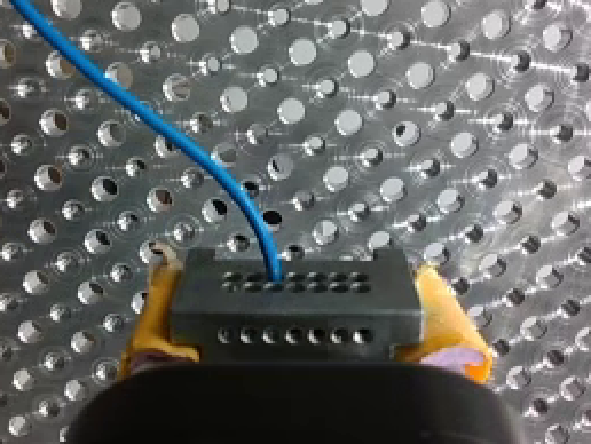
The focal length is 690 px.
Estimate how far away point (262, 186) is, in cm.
24.2
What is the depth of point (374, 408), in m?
0.075
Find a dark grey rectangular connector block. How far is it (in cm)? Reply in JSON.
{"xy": [340, 312], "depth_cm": 10.8}
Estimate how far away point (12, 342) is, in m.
0.260
